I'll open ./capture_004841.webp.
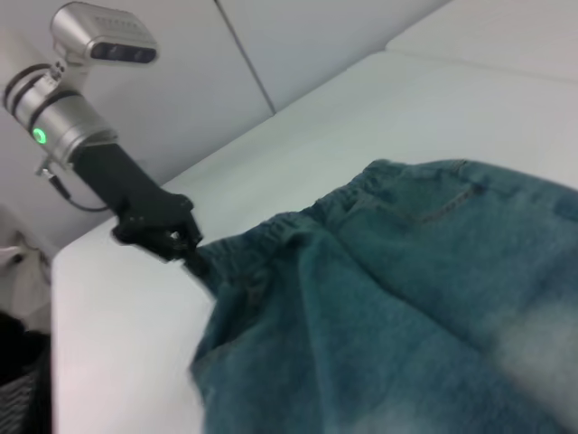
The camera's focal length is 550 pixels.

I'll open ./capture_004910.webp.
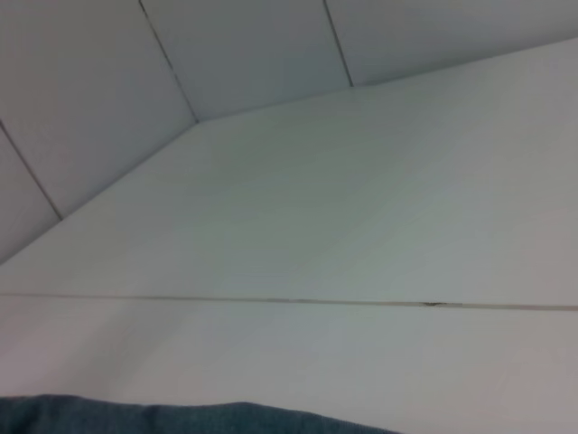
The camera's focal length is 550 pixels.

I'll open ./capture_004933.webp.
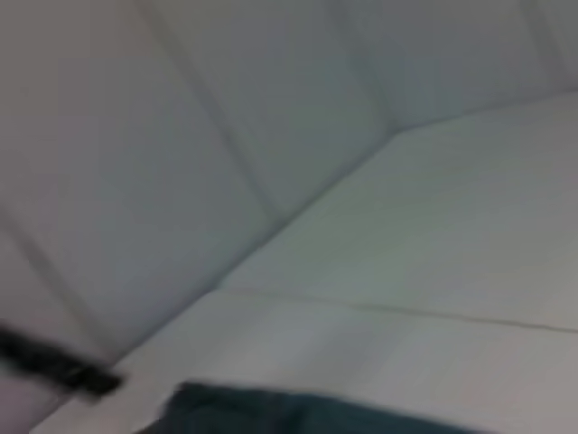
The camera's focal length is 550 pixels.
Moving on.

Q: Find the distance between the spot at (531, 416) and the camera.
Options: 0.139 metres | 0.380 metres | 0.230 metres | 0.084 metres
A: 0.380 metres
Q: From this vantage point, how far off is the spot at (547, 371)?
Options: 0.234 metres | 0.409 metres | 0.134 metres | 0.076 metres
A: 0.409 metres
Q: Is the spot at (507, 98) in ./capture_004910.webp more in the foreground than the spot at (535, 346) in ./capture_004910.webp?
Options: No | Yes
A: No
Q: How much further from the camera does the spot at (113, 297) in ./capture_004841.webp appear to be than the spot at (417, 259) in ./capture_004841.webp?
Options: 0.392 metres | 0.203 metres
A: 0.203 metres
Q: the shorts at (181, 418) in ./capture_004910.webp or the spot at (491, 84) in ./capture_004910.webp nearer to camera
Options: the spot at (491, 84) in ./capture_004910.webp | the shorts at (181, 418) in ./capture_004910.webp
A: the shorts at (181, 418) in ./capture_004910.webp
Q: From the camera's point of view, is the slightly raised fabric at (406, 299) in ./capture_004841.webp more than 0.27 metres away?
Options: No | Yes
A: Yes
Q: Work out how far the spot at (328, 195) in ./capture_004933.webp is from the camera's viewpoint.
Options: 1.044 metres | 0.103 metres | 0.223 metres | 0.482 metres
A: 1.044 metres
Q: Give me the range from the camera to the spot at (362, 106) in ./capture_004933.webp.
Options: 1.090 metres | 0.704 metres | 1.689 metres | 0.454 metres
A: 1.090 metres
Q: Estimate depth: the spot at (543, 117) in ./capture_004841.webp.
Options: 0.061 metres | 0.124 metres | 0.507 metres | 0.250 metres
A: 0.507 metres
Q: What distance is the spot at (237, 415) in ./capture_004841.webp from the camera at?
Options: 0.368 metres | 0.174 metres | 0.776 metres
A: 0.368 metres
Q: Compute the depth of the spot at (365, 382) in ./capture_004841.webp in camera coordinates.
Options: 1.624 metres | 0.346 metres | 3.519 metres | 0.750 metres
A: 0.346 metres
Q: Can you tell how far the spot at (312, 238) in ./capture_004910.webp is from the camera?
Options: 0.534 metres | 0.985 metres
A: 0.534 metres
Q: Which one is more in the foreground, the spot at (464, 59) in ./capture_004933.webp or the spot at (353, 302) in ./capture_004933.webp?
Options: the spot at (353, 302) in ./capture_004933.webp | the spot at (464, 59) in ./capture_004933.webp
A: the spot at (353, 302) in ./capture_004933.webp
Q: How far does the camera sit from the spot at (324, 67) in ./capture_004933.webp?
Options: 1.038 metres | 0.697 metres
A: 1.038 metres
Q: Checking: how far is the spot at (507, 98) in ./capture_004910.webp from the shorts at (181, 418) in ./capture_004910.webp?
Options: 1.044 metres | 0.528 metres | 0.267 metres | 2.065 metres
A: 0.528 metres
